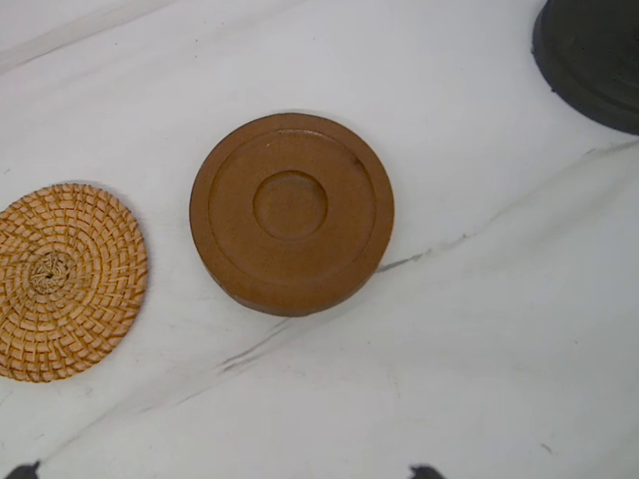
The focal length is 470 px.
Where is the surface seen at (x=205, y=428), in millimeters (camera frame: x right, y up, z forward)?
(-56, -84, 219)

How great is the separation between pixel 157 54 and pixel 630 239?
0.287m

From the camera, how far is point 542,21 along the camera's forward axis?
1.023ft

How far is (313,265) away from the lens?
0.246 meters

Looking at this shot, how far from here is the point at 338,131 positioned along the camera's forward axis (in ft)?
0.904

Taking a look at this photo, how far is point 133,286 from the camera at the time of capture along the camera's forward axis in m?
0.237

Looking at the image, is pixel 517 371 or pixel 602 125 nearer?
pixel 517 371

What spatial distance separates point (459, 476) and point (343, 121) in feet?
0.596

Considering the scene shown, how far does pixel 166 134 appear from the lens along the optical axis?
0.281 metres

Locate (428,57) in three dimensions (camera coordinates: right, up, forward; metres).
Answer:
(0.063, 0.106, 0.311)

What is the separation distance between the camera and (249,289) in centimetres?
23.8

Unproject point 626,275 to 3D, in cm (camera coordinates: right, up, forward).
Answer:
(14.3, -1.6, 26.4)

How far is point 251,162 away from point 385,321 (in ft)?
0.354

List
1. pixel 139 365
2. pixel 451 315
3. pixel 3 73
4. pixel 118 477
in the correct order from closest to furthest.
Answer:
pixel 118 477 < pixel 139 365 < pixel 451 315 < pixel 3 73

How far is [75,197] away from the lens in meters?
0.255

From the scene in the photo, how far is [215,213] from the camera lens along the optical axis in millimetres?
254

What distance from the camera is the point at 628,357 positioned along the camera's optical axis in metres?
0.249

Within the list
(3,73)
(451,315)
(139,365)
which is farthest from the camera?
(3,73)

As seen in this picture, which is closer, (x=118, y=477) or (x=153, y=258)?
(x=118, y=477)

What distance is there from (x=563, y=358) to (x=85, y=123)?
0.289 metres

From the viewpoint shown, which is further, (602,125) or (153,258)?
(602,125)

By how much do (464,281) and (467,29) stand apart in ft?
0.515

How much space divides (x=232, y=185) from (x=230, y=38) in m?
0.111
